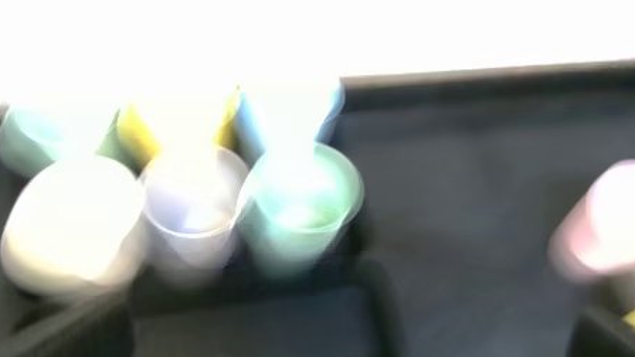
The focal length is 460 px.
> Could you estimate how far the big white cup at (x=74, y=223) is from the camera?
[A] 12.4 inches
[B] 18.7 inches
[A]
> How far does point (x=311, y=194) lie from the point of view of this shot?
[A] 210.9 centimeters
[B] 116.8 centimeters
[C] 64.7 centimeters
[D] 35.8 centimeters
[D]
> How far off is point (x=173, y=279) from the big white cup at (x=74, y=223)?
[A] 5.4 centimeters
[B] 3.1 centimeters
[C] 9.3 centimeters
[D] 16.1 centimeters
[C]
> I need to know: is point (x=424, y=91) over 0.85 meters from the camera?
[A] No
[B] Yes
[A]
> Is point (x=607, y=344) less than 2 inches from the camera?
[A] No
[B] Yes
[A]
